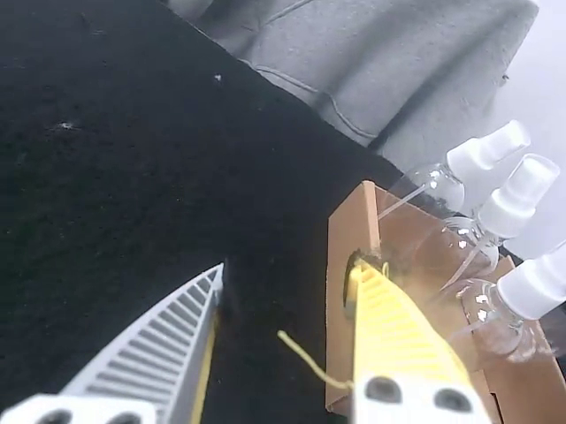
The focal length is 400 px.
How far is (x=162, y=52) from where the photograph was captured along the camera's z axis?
1.266 feet

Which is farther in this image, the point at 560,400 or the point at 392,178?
the point at 392,178

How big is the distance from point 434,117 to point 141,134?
0.504 metres

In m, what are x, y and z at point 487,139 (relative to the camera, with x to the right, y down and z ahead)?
(0.127, -0.041, 0.240)

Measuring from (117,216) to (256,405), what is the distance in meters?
0.133

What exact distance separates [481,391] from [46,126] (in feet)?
1.154

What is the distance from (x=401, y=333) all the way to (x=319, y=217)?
245mm

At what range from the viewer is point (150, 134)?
11.96 inches

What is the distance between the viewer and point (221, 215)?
28.5cm

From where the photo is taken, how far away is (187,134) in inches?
12.84

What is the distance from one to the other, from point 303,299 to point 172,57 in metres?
0.267

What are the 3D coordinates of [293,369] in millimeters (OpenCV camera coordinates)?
(11, 91, 227)

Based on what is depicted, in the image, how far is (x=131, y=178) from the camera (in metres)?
0.266

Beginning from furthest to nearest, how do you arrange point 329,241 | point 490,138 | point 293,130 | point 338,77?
point 338,77 > point 293,130 > point 329,241 > point 490,138

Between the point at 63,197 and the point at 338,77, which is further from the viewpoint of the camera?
the point at 338,77

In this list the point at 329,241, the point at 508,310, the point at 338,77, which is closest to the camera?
the point at 508,310

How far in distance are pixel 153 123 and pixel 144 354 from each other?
25.4 cm

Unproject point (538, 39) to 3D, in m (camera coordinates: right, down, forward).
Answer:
(0.636, -0.407, 0.967)

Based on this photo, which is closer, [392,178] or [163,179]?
[163,179]

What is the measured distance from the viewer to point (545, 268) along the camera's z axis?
178 mm

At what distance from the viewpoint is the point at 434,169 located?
0.268 meters

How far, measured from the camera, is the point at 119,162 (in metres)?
0.270

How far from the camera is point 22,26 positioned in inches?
12.18
